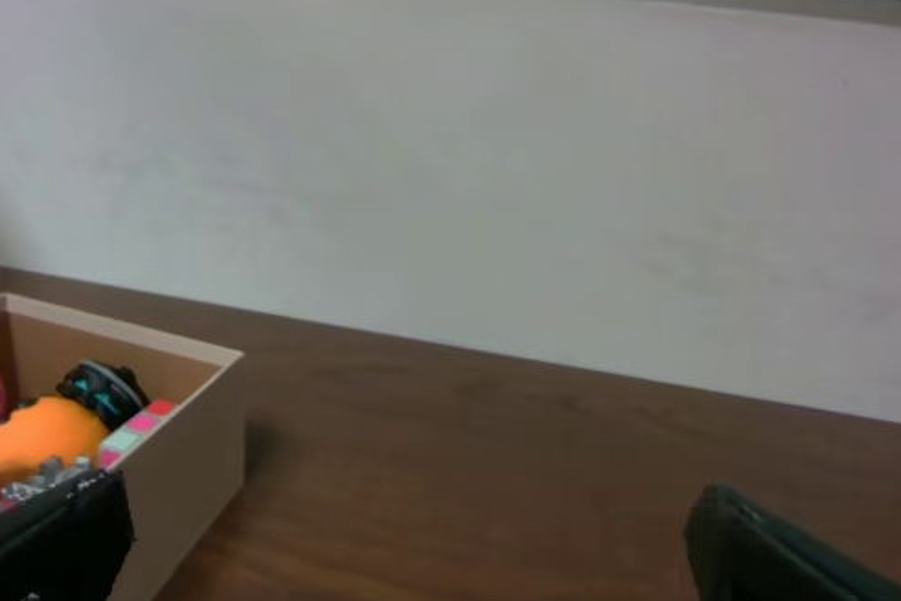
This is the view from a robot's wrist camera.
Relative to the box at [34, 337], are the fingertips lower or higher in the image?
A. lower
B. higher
A
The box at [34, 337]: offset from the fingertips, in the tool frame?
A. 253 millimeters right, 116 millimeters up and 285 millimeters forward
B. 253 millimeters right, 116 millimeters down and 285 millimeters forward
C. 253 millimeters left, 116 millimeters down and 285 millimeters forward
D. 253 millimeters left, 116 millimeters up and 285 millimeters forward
C
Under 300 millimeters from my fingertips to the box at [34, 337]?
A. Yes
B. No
B
